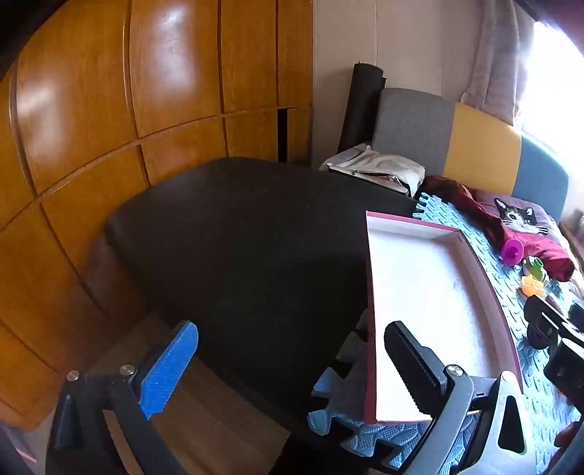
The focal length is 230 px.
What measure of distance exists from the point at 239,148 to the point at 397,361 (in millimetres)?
1045

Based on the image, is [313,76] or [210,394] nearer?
[210,394]

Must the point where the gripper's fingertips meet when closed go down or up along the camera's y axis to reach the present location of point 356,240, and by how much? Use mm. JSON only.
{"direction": "up", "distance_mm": 59}

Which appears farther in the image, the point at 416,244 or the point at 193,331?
the point at 416,244

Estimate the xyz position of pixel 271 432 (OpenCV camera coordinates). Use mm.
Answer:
(-62, 574, 562)

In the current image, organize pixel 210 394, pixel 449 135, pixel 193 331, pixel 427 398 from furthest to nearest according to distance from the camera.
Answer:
pixel 449 135, pixel 210 394, pixel 193 331, pixel 427 398

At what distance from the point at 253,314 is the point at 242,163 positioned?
0.595 metres

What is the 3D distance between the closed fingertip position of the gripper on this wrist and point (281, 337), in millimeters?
107

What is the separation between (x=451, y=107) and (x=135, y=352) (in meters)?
1.719

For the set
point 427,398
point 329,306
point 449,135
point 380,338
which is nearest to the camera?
point 427,398

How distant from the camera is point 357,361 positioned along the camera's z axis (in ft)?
0.636

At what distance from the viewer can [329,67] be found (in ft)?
3.365

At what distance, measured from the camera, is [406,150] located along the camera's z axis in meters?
0.873

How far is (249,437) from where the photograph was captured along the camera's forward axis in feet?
1.789

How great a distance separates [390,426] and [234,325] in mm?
193

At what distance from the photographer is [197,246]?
0.353 m

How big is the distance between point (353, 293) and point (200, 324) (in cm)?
18.8

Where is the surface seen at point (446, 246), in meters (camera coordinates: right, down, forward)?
(0.270, -0.016, 0.320)

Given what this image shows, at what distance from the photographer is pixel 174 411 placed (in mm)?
577

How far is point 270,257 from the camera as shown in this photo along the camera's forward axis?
0.327 meters

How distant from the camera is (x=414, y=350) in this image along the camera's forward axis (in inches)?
3.09

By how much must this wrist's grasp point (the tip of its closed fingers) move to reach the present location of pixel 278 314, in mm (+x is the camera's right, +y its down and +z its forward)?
(-13, 32, 117)

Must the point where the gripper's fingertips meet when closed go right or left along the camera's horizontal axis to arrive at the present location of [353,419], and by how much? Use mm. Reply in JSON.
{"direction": "right", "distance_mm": 55}

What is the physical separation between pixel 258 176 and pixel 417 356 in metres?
0.587

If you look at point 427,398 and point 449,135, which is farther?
point 449,135

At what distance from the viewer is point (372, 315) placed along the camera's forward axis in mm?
203

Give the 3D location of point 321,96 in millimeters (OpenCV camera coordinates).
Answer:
(201, -1035, 1190)
